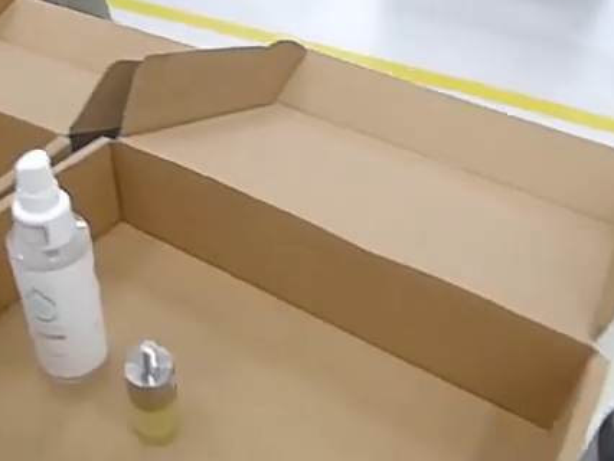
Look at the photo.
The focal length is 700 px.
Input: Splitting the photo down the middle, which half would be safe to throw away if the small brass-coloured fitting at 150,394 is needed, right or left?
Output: Right
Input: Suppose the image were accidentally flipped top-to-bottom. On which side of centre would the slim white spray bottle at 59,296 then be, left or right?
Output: Left
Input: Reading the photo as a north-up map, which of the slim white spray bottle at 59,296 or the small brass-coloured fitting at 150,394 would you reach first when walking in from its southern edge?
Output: The small brass-coloured fitting
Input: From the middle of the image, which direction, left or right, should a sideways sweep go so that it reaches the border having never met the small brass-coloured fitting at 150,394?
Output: Right
